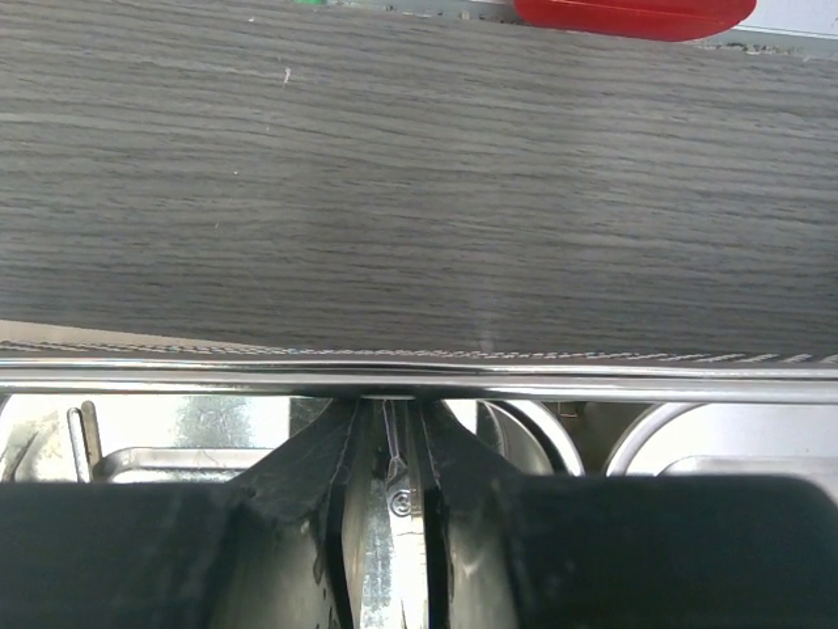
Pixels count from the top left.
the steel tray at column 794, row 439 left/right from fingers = Right by 116 millimetres
